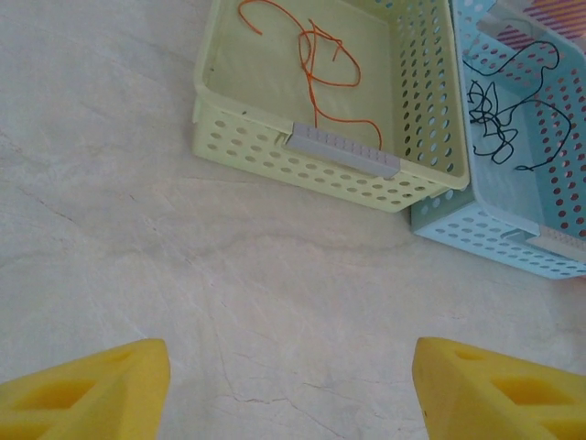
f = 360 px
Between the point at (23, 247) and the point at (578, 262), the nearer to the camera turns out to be the point at (23, 247).
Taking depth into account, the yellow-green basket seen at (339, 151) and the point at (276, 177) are 78 millimetres apart.
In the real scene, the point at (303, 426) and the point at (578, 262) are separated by 289 millimetres, point to point.
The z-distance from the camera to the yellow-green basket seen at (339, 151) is 230 millimetres.
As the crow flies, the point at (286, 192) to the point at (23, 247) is 185 millimetres.
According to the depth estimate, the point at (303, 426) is 239 millimetres from the camera.
